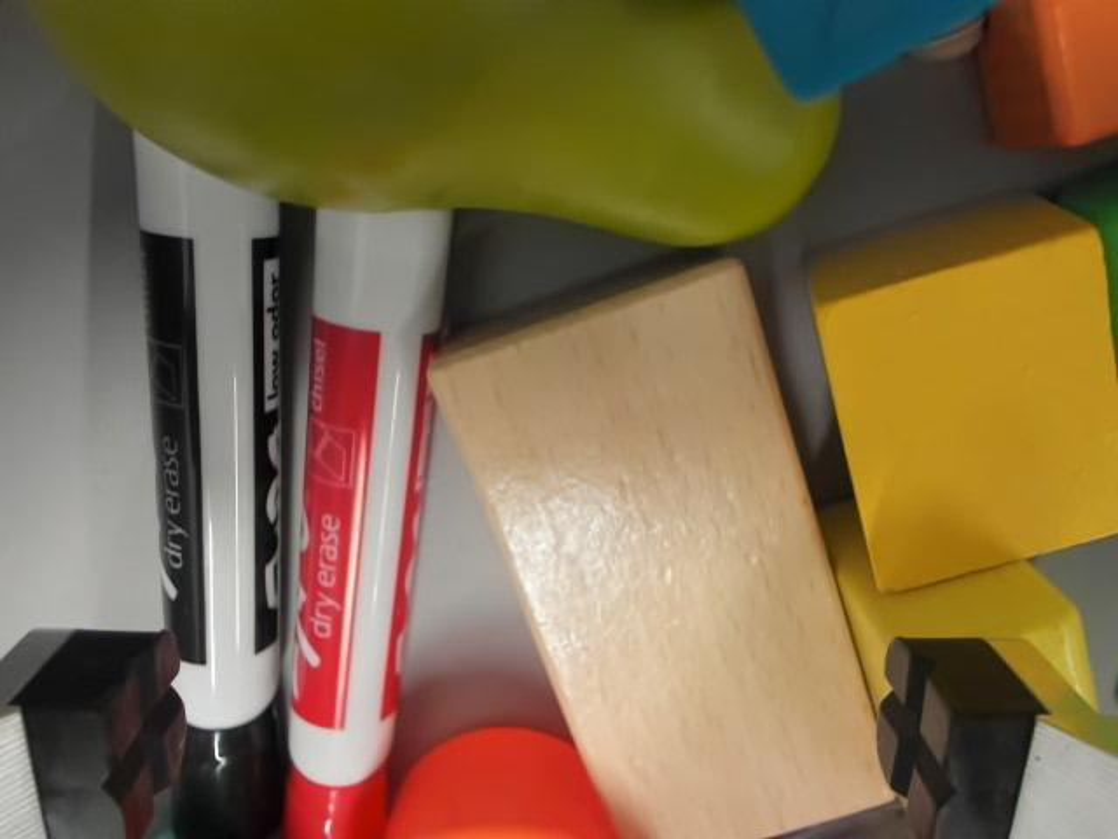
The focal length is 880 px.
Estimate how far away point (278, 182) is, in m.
0.087
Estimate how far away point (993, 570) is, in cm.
11.6
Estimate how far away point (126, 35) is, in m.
0.073
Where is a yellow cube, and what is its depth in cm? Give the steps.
Location: (1007, 602)
Endpoints: (843, 603), (1072, 605)
Span in the image = sqrt((1072 - 843)^2 + (605 - 603)^2) = 229 px
Real span: about 2.9 cm
Distance = focal length * real span / span in the image = 880 * 2.9 / 229 = 11.1 cm
